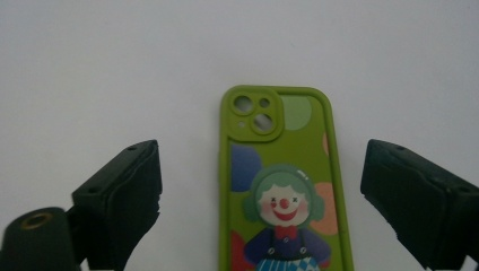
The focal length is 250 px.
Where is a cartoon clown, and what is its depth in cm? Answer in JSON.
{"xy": [284, 202], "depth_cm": 14.5}
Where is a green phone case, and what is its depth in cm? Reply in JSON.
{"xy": [284, 223], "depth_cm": 14.1}
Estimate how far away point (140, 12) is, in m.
0.192
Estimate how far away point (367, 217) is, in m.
0.157
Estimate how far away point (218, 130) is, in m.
0.167
